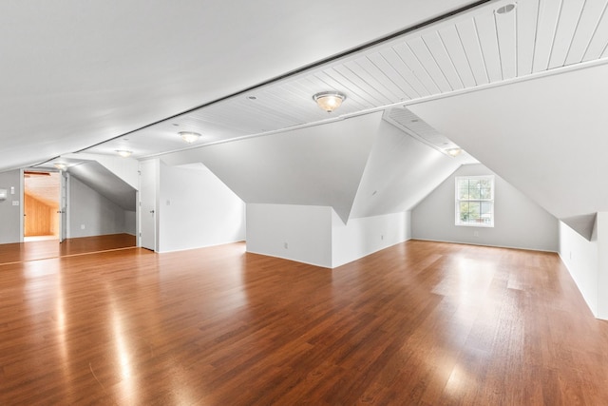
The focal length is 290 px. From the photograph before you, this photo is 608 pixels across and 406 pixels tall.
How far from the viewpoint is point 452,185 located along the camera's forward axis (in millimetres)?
8117

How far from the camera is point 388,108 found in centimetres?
318

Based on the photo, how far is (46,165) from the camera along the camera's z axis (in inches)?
301

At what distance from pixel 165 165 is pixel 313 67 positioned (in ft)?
19.3

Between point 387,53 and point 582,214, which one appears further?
point 582,214

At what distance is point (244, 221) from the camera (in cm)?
872

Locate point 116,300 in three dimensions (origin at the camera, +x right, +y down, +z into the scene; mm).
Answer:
(-2373, 1238, 3684)

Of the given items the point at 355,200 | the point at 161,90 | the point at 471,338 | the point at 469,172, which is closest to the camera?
the point at 161,90

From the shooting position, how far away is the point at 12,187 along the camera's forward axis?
782cm

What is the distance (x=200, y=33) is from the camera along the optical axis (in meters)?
1.13

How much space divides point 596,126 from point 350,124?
2.18 meters

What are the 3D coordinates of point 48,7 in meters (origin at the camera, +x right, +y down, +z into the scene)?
(-0.64, -0.49, 0.73)

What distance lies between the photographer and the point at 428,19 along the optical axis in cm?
153

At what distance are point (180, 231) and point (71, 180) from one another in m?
4.61

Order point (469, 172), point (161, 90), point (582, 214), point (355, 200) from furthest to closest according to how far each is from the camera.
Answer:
point (469, 172) > point (355, 200) > point (582, 214) > point (161, 90)

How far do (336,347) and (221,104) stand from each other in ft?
8.36

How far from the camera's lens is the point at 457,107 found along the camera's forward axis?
9.34ft

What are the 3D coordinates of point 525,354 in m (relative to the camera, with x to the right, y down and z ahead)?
(1.87, 1.28, 2.46)

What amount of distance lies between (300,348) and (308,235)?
10.6ft

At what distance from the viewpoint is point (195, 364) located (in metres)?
2.30

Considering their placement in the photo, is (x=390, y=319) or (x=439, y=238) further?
(x=439, y=238)

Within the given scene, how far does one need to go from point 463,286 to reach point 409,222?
464 centimetres

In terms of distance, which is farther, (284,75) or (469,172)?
(469,172)
